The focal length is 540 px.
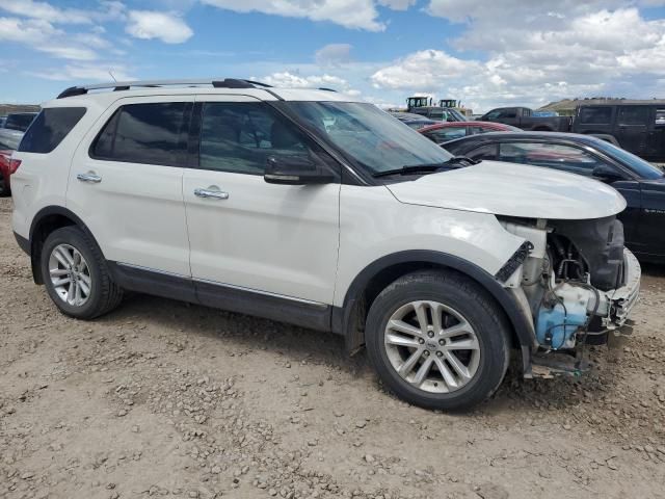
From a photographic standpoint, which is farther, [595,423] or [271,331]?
[271,331]

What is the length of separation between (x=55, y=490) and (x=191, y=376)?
1.16 meters

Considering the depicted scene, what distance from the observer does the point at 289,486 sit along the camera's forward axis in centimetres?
260

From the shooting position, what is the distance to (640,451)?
2.83m

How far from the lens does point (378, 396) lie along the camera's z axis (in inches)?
132

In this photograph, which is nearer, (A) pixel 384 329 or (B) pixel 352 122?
(A) pixel 384 329

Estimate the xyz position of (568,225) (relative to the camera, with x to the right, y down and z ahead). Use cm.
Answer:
(134, -14, 304)

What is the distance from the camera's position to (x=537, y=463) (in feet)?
8.97

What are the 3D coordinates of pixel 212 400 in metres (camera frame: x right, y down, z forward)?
(-0.75, 0.94, 3.33)

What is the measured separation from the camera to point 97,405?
328 cm

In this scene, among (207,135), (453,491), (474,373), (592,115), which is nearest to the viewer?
(453,491)

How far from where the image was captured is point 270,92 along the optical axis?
3.61 m

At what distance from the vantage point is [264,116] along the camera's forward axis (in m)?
3.53

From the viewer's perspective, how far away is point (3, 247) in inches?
281

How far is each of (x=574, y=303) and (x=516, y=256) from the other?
1.51ft

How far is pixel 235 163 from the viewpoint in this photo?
3.57 metres

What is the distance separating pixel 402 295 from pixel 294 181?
0.91 m

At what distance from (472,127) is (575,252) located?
8761 millimetres

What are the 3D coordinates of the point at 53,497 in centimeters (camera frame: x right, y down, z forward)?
(-131, 116, 252)

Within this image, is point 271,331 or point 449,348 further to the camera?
point 271,331

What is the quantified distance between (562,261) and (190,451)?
2.34m

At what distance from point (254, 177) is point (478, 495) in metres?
2.23

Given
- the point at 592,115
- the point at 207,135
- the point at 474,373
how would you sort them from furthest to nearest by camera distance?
the point at 592,115 > the point at 207,135 > the point at 474,373
